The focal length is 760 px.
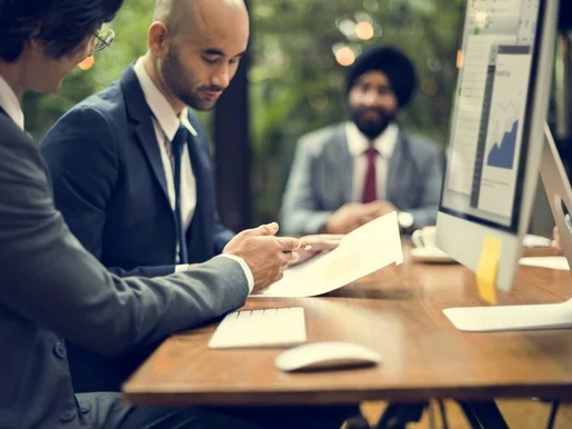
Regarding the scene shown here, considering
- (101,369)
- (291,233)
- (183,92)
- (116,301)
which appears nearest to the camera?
(116,301)

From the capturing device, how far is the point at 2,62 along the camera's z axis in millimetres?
1145

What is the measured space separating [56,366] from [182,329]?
203 millimetres

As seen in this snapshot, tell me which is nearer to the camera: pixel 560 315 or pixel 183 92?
pixel 560 315

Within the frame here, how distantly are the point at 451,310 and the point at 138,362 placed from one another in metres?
0.69

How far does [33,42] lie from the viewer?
1156 mm

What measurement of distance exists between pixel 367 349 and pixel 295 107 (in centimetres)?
269

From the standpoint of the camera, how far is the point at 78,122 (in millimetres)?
1724

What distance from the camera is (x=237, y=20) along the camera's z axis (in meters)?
2.01

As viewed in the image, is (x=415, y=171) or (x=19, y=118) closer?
(x=19, y=118)

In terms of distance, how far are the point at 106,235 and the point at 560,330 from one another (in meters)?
1.01

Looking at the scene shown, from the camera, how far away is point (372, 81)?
3.61m

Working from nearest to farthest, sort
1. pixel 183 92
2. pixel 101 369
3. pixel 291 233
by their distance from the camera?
pixel 101 369 < pixel 183 92 < pixel 291 233

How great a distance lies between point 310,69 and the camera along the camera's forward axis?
3.58 metres

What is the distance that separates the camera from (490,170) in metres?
1.27

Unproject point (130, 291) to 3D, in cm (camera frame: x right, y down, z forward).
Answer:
(-23, 12, 114)

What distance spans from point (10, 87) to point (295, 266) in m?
0.85

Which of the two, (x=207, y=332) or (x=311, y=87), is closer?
(x=207, y=332)

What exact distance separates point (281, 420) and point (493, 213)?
539 millimetres

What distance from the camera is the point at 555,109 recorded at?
3296 millimetres

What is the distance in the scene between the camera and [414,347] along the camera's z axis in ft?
3.71

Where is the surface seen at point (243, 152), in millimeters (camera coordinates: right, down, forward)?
(-204, -298, 3682)

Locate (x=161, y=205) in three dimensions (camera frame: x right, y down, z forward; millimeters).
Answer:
(-295, -22, 1803)
